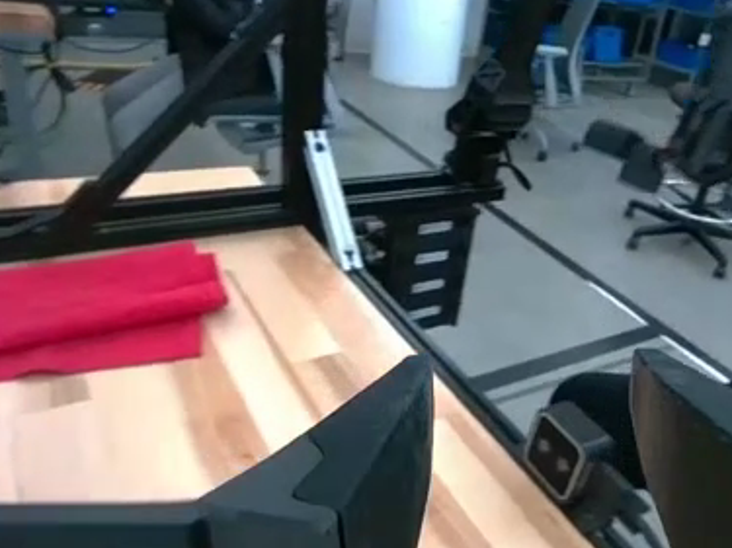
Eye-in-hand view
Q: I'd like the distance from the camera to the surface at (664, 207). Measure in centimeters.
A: 299.0 cm
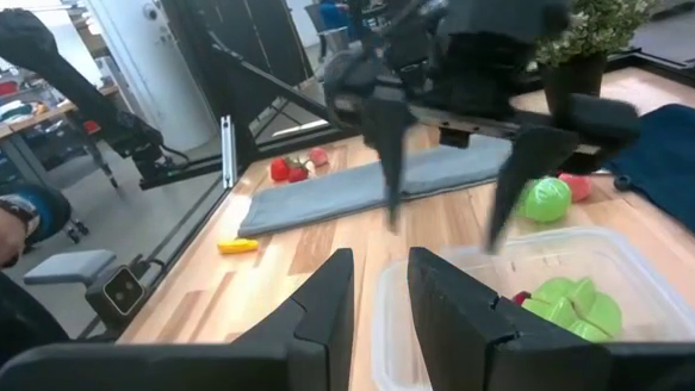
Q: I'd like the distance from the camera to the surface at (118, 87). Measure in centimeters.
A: 383.5 cm
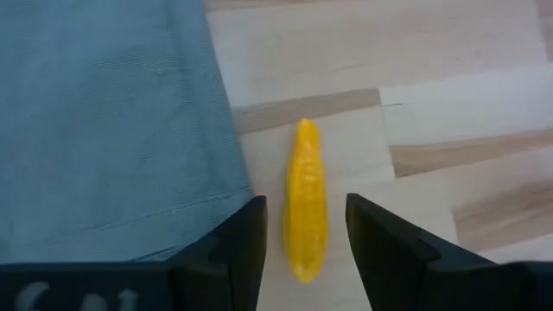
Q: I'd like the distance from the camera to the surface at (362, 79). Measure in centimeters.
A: 13.6 cm
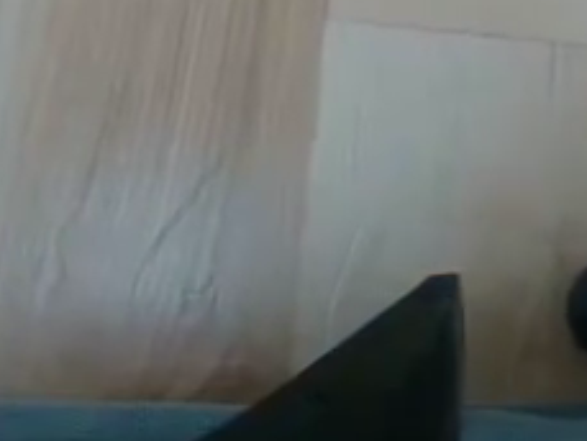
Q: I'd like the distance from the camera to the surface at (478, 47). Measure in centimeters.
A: 11.8 cm
